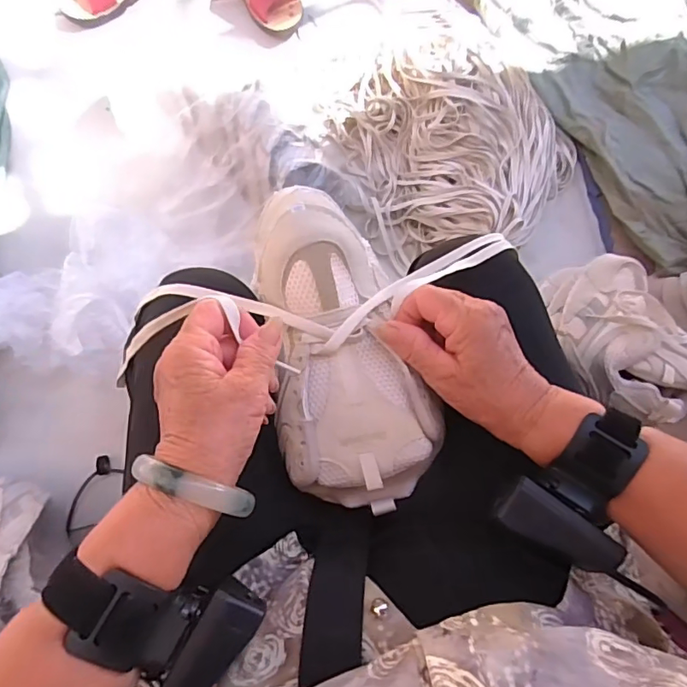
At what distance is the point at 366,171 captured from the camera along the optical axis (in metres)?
0.866

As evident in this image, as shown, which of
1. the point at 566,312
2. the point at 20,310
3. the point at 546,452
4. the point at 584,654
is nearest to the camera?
the point at 584,654

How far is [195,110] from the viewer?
2.349 ft

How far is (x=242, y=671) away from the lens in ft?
0.880

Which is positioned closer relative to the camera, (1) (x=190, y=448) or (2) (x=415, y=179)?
(1) (x=190, y=448)

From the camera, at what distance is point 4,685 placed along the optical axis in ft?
0.686

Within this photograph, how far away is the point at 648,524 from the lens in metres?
0.282

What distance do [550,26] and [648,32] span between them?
0.583 ft

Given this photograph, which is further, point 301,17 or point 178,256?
point 301,17

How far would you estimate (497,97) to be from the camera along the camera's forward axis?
0.829 metres

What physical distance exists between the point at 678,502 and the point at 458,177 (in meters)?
0.636

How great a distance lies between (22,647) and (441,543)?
226mm

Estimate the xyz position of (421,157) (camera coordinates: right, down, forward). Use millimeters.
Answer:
(126, -299, 832)

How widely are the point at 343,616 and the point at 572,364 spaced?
0.361 m

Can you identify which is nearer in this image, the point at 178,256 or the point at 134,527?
the point at 134,527

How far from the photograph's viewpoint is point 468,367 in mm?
316

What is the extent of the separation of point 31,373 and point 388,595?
25.58 inches

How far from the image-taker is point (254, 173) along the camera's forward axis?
2.368 ft

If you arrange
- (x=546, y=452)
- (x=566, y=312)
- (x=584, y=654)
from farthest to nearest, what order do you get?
1. (x=566, y=312)
2. (x=546, y=452)
3. (x=584, y=654)

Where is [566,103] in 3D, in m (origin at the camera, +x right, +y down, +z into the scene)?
(0.379, -0.407, 0.877)

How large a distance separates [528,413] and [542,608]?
10.4 centimetres

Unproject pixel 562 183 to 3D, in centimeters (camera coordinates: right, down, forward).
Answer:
(37.5, -27.4, 88.4)

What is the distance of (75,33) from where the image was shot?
870 mm
